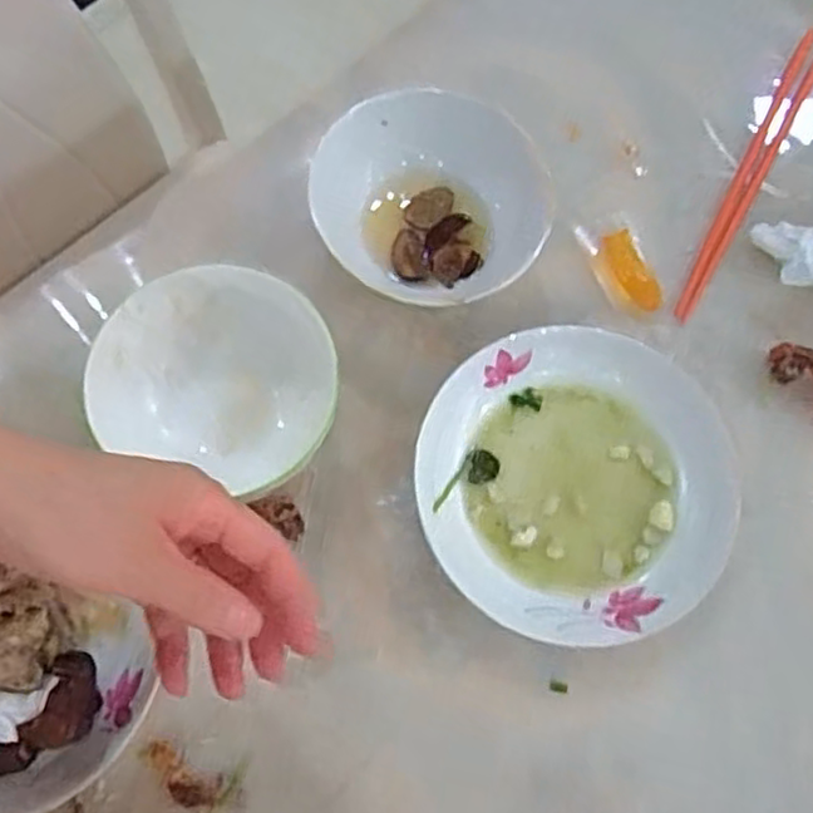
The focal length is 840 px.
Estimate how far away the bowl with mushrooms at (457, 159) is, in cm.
49.5
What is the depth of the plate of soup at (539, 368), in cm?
45.9
